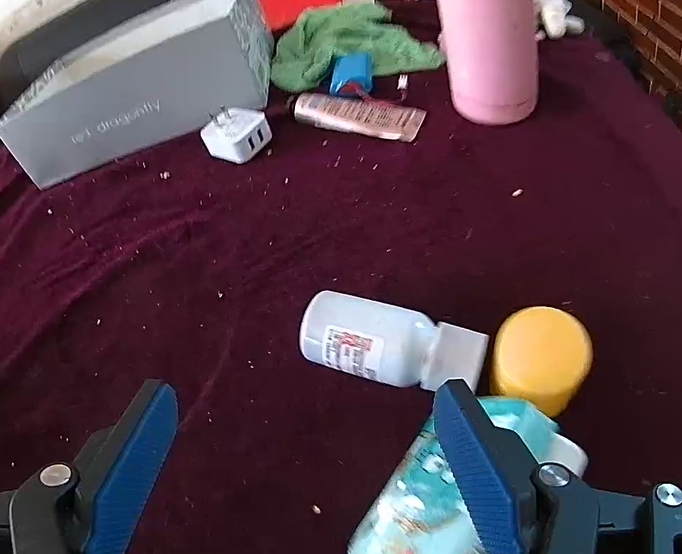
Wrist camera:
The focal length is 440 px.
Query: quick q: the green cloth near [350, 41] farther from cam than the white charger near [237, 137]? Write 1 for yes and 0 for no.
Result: 1
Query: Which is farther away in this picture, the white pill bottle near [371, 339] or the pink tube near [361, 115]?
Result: The pink tube
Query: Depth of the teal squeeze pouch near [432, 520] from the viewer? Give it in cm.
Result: ~12.5 cm
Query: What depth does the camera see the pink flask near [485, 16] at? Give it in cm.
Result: ~23.1 cm
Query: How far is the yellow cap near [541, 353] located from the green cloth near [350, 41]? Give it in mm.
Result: ~352 mm
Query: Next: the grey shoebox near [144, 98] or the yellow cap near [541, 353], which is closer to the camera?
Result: The yellow cap
